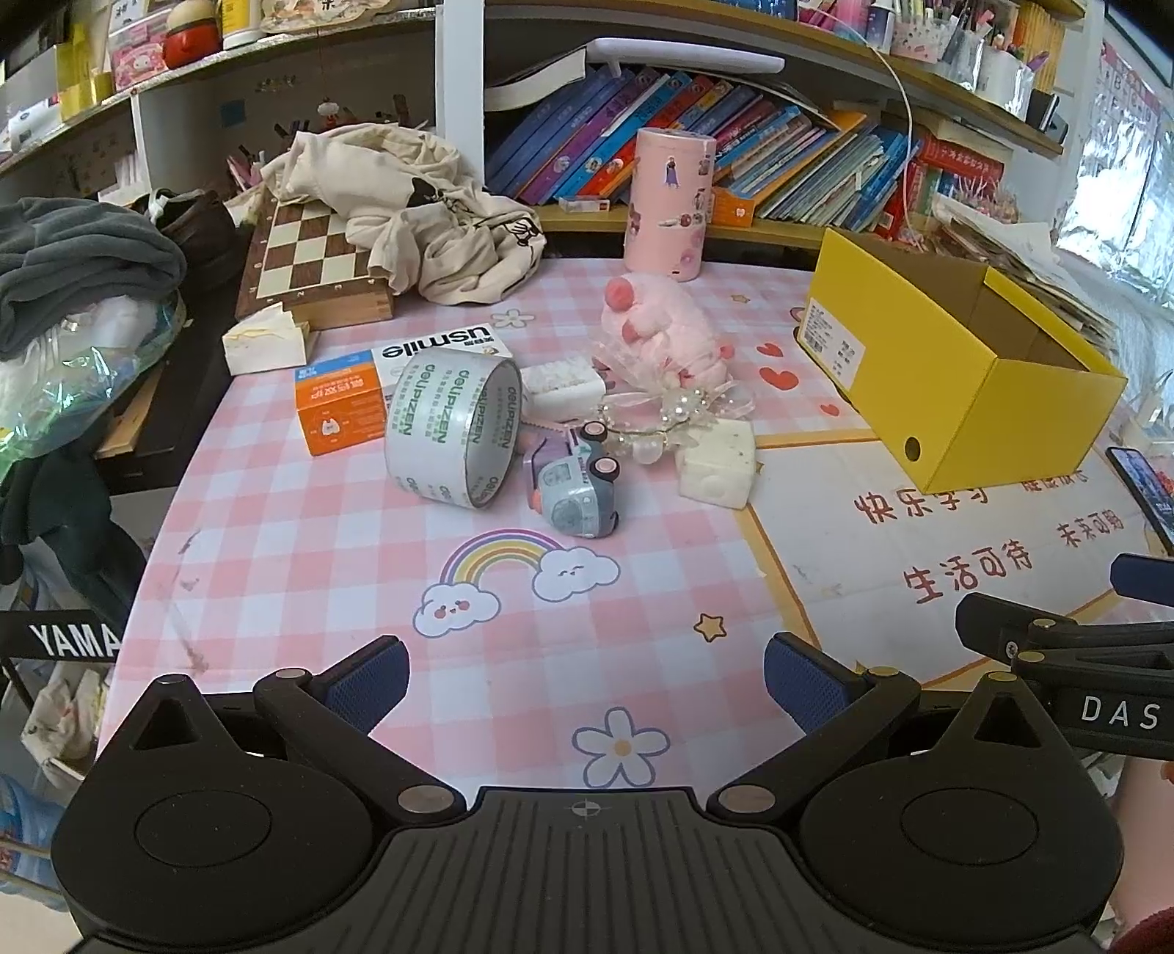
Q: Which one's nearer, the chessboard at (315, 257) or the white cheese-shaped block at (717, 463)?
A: The white cheese-shaped block
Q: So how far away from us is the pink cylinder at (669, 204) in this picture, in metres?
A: Roughly 0.488 metres
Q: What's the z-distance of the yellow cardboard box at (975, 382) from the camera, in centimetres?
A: Roughly 27.4 centimetres
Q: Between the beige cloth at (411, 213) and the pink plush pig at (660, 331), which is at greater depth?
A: The beige cloth
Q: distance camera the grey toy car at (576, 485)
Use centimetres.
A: Roughly 26.9 centimetres
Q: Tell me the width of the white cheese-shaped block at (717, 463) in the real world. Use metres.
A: Roughly 0.047 metres
